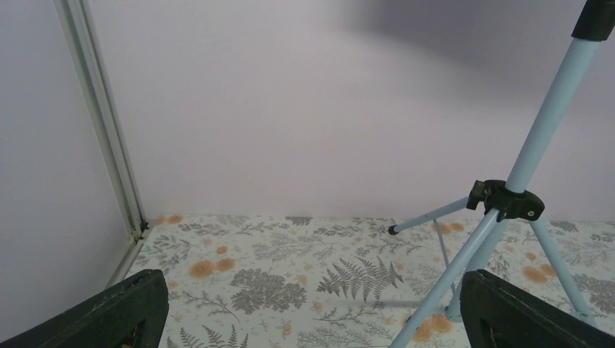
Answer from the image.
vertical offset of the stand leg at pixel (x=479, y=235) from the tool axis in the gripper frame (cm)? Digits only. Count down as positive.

12.9

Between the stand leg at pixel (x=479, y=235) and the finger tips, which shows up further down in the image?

the finger tips

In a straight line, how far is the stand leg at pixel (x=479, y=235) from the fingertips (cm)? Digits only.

30.0

